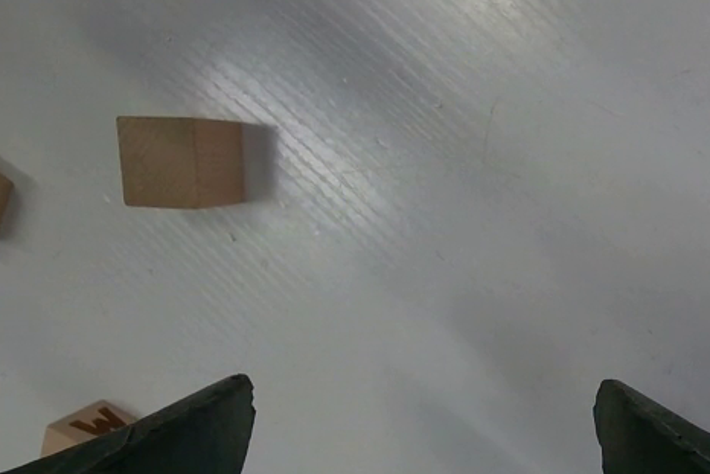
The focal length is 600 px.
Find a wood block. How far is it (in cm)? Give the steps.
Position in the image: (179, 160)
Opposite edges: (121, 163), (243, 163)
Span in the image = 243 - 121 = 122 px
True span ~ 4.0 cm
Depth = focal length * true span / span in the image = 600 * 4.0 / 122 = 19.7 cm
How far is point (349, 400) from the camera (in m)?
0.240
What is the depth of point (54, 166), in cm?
24.3
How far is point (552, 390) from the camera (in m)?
0.221
